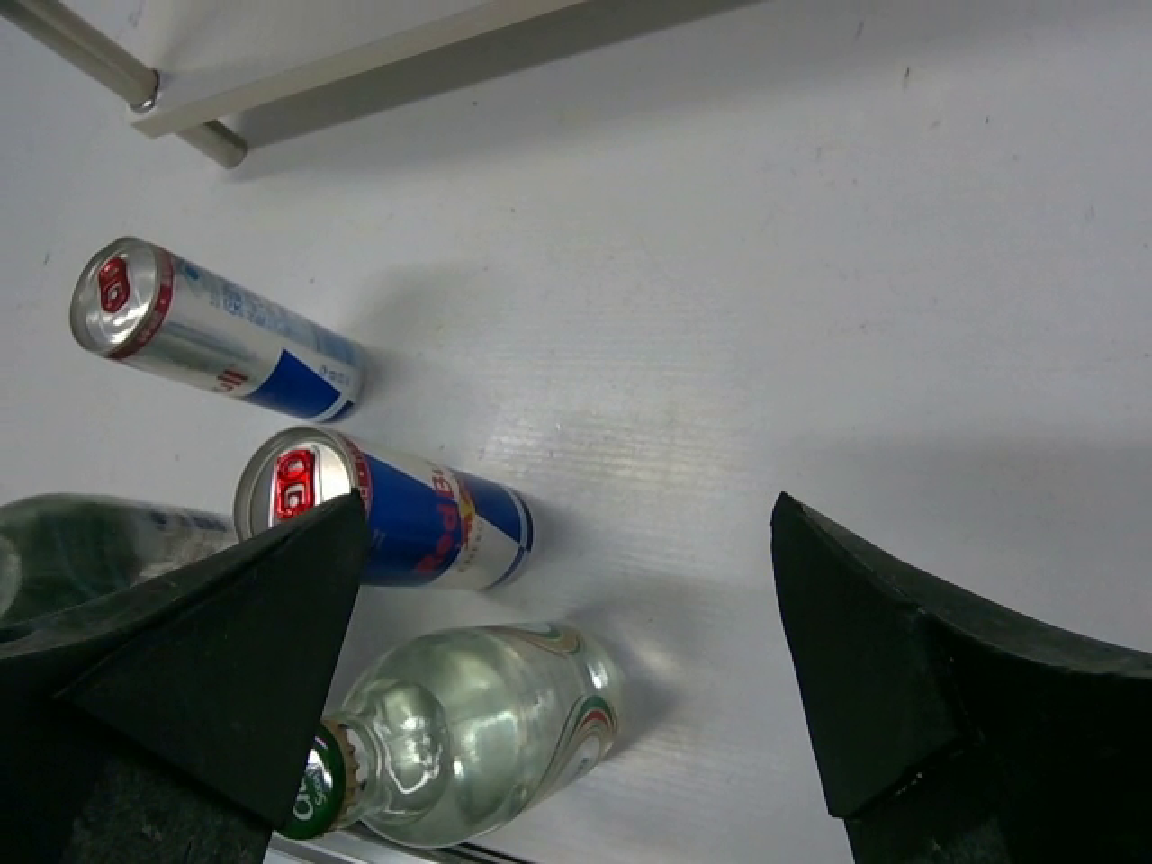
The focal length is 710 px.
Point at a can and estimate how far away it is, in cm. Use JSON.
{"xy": [150, 310], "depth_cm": 28.2}
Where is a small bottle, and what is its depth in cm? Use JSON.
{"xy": [474, 720], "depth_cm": 20.4}
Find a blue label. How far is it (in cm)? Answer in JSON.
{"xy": [297, 391], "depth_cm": 36.0}
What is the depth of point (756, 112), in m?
0.349
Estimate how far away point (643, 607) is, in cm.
31.6
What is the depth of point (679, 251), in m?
0.348
